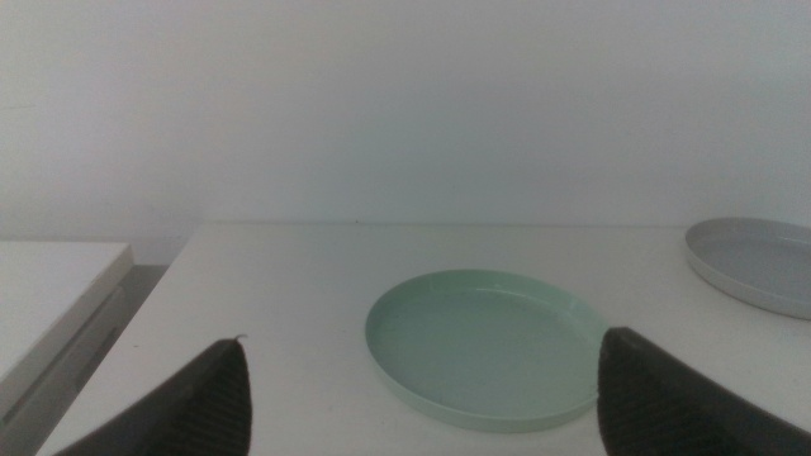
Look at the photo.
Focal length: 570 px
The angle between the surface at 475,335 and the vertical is 89 deg.
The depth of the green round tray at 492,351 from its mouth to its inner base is 15 mm.
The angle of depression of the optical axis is 25 deg.
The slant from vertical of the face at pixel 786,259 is 90 deg.
